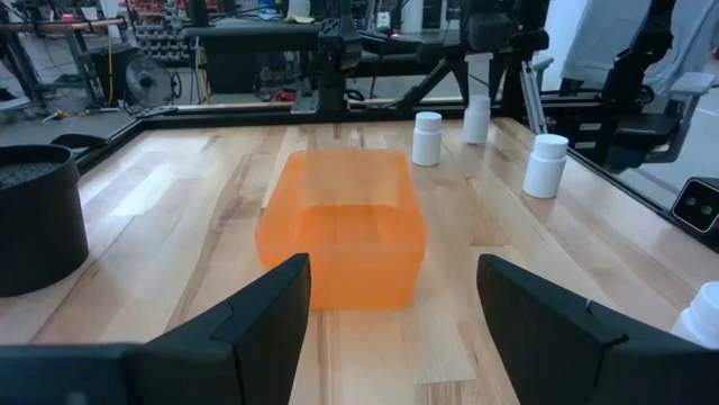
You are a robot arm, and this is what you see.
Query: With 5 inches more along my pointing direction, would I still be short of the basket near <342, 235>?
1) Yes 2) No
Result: 1
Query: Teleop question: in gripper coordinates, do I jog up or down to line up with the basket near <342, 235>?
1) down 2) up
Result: 1
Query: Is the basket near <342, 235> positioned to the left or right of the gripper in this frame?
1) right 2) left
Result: 2
